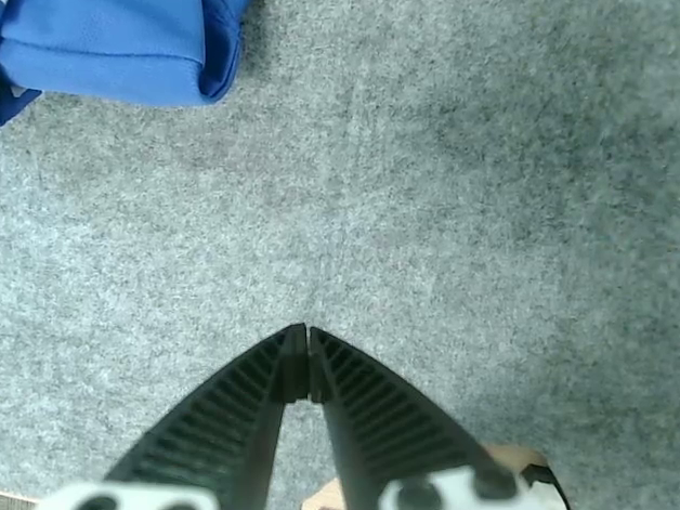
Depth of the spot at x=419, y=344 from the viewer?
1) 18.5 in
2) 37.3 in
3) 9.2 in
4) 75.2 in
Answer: 3
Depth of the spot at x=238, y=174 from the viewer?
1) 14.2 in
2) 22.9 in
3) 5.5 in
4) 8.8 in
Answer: 4
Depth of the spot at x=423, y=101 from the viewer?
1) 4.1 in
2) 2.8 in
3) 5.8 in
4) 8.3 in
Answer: 4
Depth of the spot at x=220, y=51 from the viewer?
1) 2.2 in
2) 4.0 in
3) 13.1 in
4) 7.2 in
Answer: 4
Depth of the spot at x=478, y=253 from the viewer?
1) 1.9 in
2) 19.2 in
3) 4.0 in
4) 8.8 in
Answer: 4
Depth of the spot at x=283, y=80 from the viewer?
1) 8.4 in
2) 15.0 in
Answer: 1
